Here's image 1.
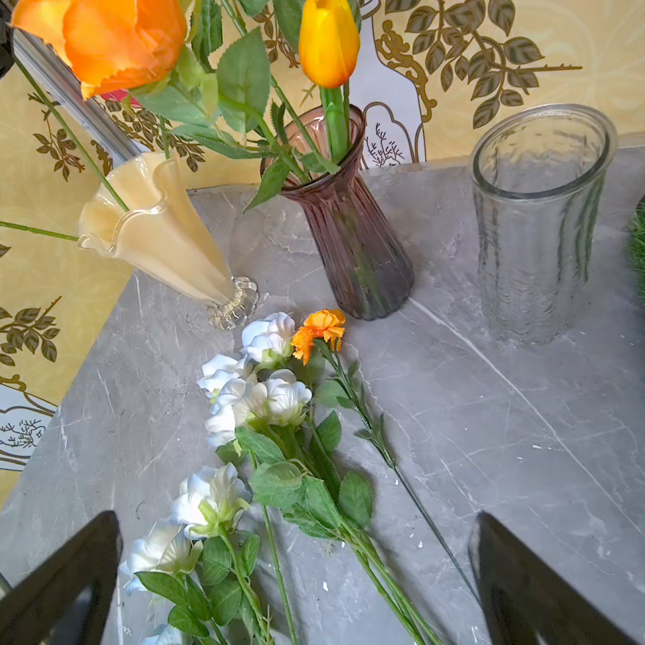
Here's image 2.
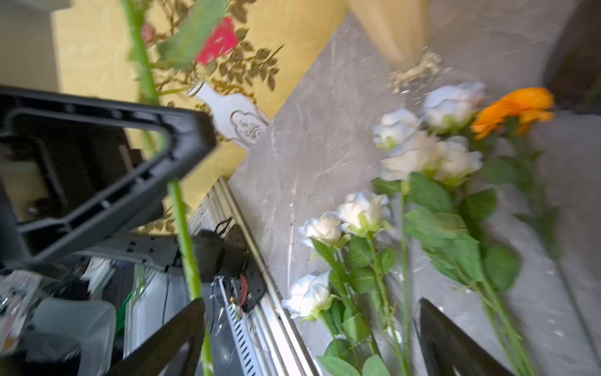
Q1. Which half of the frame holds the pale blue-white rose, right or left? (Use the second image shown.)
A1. Right

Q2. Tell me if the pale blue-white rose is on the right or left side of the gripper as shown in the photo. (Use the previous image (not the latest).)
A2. Left

